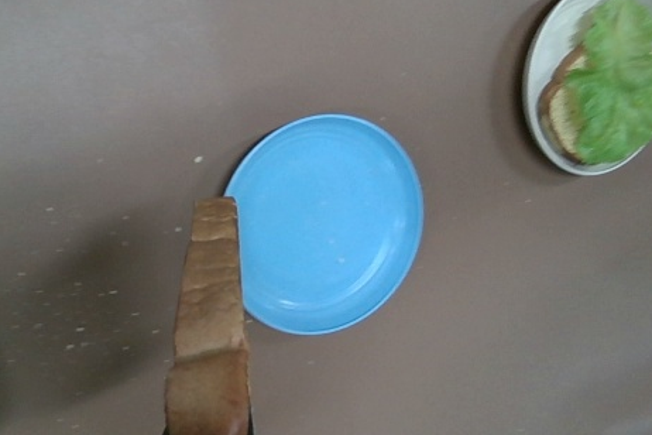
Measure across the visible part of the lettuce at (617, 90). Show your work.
Actual size ≈ 15.9 cm
Edges: (589, 162), (650, 12)
Size in the image = √((650 - 589)² + (162 - 12)²) = 162 px
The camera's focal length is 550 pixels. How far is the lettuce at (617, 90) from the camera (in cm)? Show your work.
Depth = focal length · actual size / size in the image = 550 · 15.9 / 162 = 54.0 cm
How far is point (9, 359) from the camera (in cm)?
43.9
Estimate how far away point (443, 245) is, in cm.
55.7
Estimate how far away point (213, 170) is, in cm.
46.3
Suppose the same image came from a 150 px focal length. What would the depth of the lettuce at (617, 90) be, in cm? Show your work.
Depth = focal length · actual size / size in the image = 150 · 15.9 / 162 = 14.7 cm
